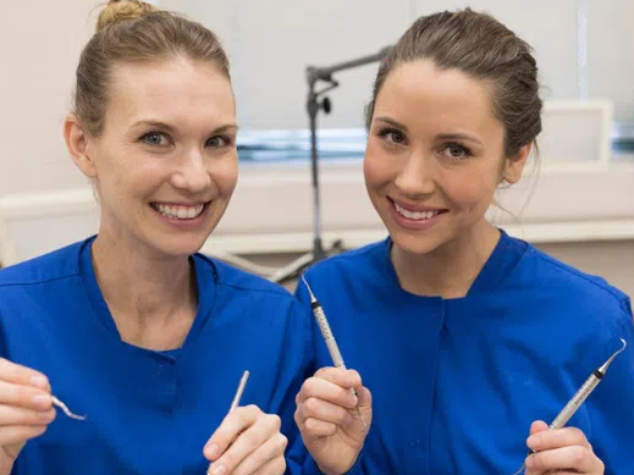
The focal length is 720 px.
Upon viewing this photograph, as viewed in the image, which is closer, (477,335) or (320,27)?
(477,335)

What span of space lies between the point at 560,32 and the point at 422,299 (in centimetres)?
144

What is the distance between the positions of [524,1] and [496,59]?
1309mm

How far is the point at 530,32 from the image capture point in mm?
2209

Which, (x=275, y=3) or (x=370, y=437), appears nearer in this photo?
(x=370, y=437)

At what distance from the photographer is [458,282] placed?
3.71 ft

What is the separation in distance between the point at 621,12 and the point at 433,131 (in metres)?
1.52

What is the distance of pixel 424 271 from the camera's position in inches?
44.8

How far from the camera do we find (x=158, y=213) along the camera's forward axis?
0.99 m

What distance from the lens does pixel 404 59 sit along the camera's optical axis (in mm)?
1048

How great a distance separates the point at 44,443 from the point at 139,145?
409 mm

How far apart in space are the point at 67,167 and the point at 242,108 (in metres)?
0.54

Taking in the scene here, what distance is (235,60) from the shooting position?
7.31ft

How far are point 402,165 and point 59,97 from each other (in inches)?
51.3

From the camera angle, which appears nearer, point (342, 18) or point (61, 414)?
point (61, 414)

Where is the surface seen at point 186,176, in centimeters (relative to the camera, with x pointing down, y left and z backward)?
(-8, 17, -95)

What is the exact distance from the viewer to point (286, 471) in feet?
3.48

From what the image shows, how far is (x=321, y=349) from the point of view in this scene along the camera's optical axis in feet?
3.75

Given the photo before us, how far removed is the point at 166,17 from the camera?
1.03 m

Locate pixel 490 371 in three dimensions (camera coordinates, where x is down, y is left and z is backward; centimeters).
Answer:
(20, -26, -107)

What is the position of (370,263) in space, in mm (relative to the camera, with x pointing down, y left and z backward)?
(42, -89, -1188)
